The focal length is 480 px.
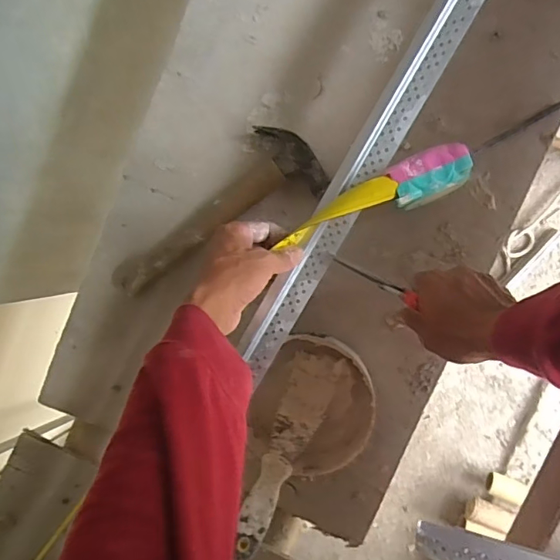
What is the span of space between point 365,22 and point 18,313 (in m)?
0.906

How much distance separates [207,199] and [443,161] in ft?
0.832

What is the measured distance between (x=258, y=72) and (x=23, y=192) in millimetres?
361

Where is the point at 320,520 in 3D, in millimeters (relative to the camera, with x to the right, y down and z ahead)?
(45, 268, 538)

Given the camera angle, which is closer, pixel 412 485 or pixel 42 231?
pixel 42 231

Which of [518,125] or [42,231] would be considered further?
[42,231]

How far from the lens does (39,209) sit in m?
0.699

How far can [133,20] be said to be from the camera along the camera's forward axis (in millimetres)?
753

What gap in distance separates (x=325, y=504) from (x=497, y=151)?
42.0cm

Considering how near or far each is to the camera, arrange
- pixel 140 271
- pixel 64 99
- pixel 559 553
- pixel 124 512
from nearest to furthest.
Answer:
pixel 124 512 → pixel 559 553 → pixel 140 271 → pixel 64 99

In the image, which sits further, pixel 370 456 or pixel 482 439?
pixel 482 439

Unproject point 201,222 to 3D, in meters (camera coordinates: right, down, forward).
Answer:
(-0.087, -0.064, 0.534)

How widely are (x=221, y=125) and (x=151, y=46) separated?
0.362 m

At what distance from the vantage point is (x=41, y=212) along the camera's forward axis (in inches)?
27.66

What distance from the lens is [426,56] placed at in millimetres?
437

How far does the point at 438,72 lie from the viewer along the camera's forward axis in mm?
435

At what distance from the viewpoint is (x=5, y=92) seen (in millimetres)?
547

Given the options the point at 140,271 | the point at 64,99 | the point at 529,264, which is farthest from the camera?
the point at 529,264

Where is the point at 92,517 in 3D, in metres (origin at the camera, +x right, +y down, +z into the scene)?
(-0.096, 0.122, 0.247)

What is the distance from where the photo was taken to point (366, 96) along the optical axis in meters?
0.507

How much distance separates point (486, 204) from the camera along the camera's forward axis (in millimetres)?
493

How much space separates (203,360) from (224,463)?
0.068m

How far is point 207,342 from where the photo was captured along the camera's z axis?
1.137 feet
